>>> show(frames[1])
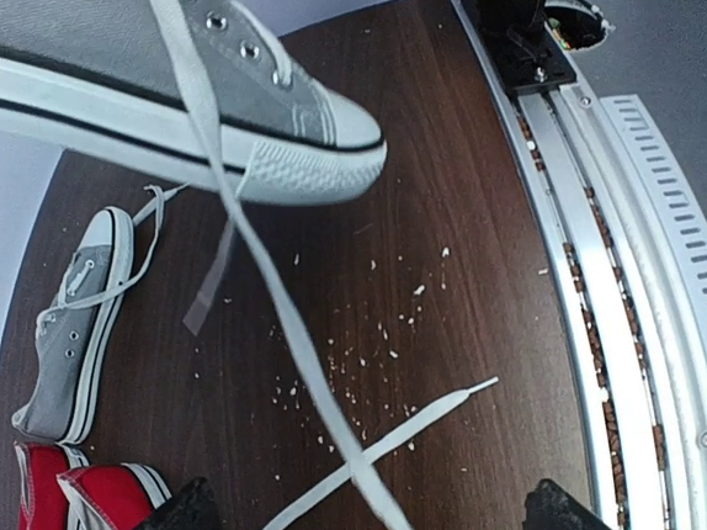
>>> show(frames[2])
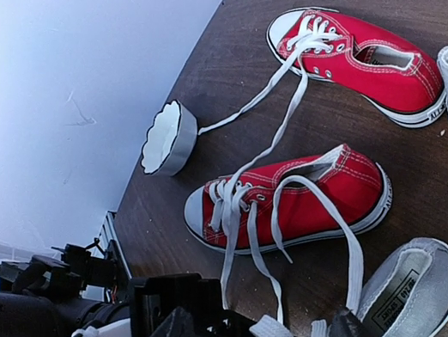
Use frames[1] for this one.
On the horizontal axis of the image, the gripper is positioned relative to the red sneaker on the right.
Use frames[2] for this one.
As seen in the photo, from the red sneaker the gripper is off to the left.
